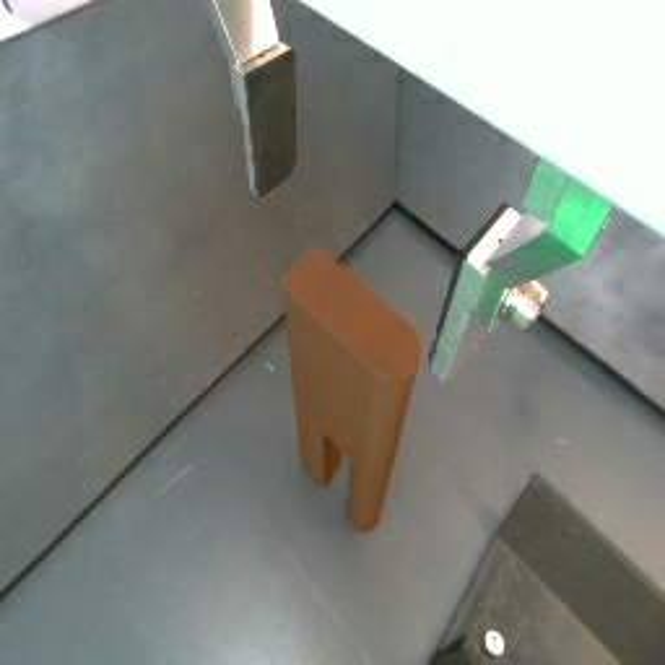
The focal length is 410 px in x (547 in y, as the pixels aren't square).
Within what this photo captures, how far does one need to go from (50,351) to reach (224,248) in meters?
0.129

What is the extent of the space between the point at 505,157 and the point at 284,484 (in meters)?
0.283

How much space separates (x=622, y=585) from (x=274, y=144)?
0.261m

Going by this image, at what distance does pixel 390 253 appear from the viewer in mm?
391

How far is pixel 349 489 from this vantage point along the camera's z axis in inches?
9.78

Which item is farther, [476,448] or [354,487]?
[476,448]

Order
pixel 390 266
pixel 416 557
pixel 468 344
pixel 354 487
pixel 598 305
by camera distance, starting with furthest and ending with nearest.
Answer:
pixel 390 266, pixel 598 305, pixel 416 557, pixel 354 487, pixel 468 344

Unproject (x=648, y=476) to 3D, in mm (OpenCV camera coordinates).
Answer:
(234, 77, 291)

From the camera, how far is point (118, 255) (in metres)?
0.279

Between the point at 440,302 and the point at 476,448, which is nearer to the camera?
the point at 476,448

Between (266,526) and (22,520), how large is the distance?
0.153 m

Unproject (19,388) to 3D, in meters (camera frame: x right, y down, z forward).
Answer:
(-0.191, 0.025, 0.252)

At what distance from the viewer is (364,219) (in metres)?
0.391

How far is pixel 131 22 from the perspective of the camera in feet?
0.910

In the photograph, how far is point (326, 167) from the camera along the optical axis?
365 millimetres

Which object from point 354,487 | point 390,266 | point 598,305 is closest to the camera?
point 354,487

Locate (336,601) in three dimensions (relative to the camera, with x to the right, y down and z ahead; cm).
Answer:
(0.7, 12.6, 25.6)

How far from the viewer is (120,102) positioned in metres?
0.276

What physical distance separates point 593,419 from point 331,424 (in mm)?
228

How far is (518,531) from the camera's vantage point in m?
0.260

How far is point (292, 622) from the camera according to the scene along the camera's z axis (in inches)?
9.87

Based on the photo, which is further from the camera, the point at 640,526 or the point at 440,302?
the point at 440,302

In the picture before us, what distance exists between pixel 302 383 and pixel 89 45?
8.75 inches
